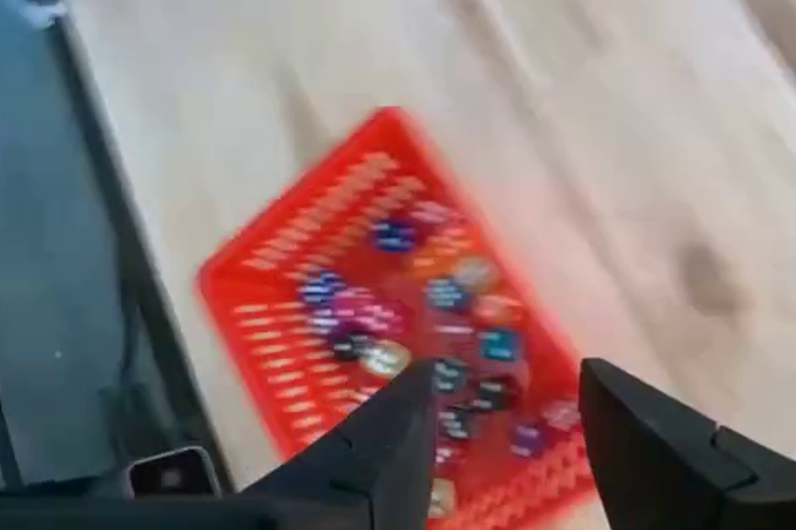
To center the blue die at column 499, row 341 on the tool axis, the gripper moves 0.1 inches right and 1.8 inches down.
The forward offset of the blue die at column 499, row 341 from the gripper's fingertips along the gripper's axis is 4.2 inches.
